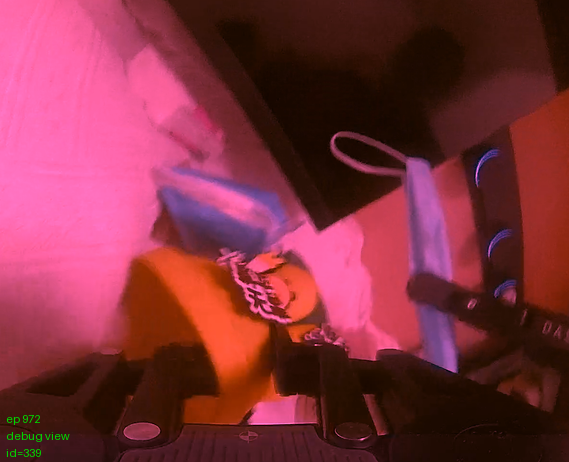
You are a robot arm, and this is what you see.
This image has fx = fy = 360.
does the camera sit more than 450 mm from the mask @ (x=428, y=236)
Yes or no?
no
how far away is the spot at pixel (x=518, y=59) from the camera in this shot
265 mm
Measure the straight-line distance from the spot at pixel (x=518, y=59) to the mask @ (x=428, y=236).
215 mm
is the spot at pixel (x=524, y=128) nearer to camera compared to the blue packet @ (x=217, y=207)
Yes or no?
no
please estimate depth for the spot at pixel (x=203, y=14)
241 mm
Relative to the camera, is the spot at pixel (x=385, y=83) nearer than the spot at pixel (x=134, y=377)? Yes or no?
no
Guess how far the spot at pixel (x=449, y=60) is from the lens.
270 mm
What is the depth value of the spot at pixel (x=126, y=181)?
157 mm
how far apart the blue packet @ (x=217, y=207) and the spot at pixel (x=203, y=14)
178 mm
